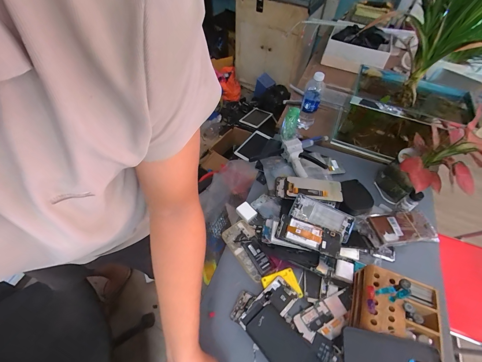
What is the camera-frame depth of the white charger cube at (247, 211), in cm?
68.1
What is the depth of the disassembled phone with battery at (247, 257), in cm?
62.9
